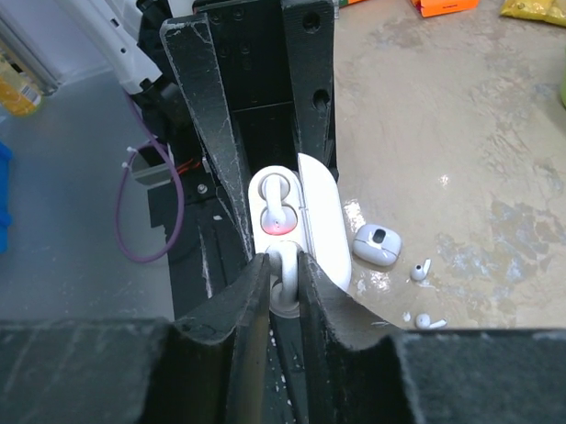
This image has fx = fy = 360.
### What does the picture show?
A gripper is at an open white earbud case above a tabletop, with a smaller closed case and two loose earbuds nearby.

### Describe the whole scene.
Black gripper fingers reach toward an open white case with an earbud in it, over a shiny, mottled tabletop. A small closed case and two loose white earbuds lie to its right, with colorful packets at the top edge. On the left are a purple cable, a grey surface and something blue at the edge.

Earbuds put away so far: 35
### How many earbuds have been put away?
35 earbuds have been put away so far.

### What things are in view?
Gripper, open white case, small closed case, white earbuds, purple cable, tabletop

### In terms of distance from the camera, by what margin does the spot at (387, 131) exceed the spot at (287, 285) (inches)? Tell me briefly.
Estimated 14.7 inches.

